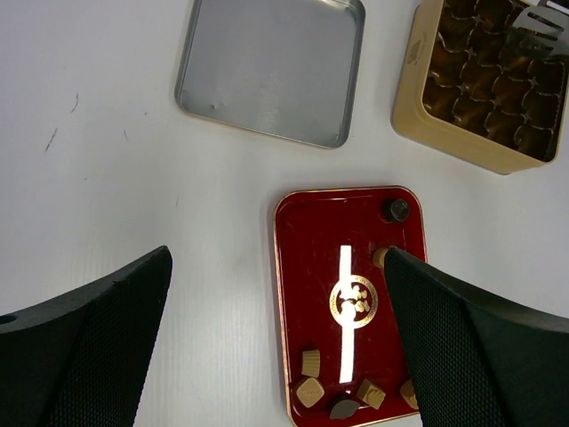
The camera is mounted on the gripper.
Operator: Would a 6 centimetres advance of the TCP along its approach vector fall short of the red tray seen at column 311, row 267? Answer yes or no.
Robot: yes
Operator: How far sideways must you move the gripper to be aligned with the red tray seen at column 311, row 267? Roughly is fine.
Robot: Probably 3 centimetres to the right.
